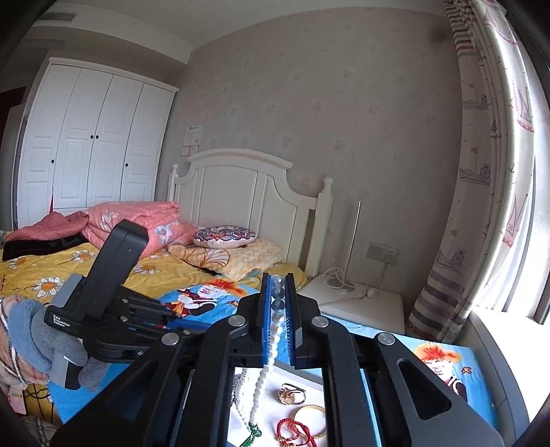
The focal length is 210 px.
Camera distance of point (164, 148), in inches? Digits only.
79.6
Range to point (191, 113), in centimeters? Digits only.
179.2
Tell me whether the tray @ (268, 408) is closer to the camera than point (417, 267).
Yes
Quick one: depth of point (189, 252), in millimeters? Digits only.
1115
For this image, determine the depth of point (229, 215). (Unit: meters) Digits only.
1.521
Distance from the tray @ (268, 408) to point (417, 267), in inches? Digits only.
42.7
